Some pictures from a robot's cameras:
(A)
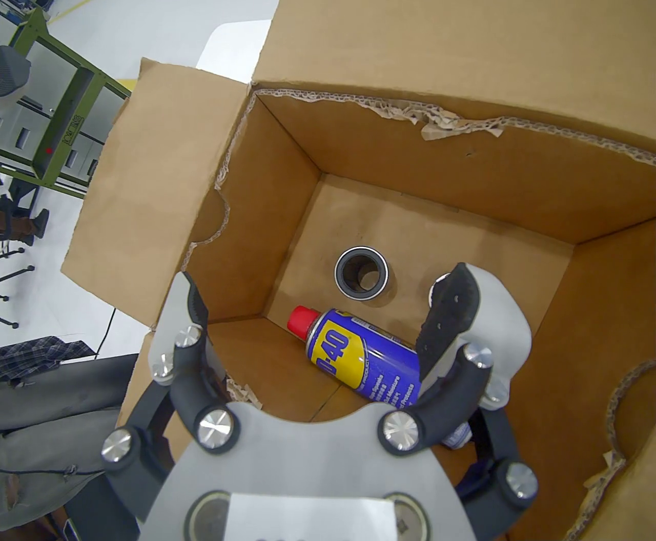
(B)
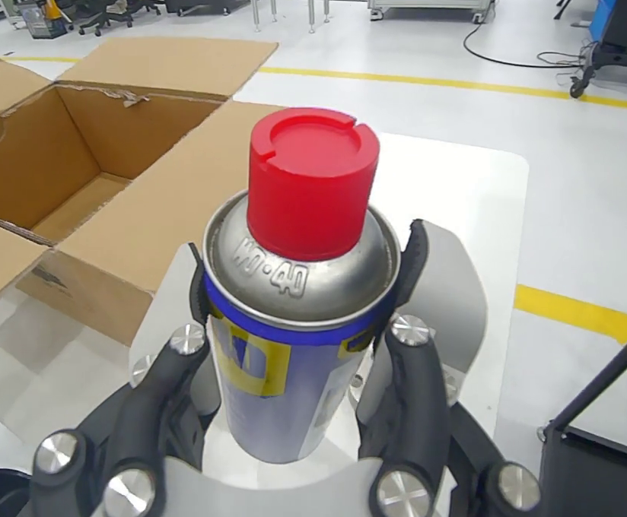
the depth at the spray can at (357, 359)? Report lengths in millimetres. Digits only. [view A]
225
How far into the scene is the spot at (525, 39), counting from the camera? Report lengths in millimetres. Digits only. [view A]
113
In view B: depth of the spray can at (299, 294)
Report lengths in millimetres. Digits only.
94
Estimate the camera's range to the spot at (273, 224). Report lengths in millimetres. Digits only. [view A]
288
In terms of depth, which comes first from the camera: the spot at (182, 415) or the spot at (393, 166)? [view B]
spot at (182, 415)
